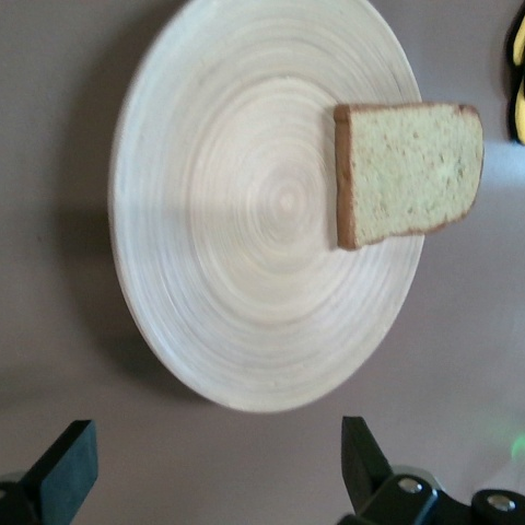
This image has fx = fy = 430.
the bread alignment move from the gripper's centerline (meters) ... right by 0.14, then up by 0.14
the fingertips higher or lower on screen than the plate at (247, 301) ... lower
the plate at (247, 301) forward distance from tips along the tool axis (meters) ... 0.15
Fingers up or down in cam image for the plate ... up
